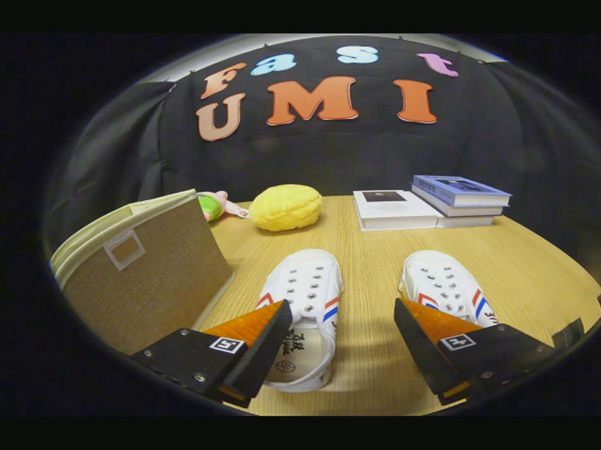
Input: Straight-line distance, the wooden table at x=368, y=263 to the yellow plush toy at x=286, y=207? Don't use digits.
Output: Twenty centimetres
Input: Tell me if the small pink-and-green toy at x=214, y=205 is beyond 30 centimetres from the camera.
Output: Yep
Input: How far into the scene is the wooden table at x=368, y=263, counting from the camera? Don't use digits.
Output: Twenty-nine centimetres
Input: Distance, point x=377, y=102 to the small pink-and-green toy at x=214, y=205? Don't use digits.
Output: Seventy-two centimetres
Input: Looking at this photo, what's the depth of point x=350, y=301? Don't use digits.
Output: Twenty-two centimetres
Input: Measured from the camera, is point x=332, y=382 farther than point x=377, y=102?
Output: Nope
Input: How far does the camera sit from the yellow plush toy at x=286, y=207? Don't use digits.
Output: Forty centimetres
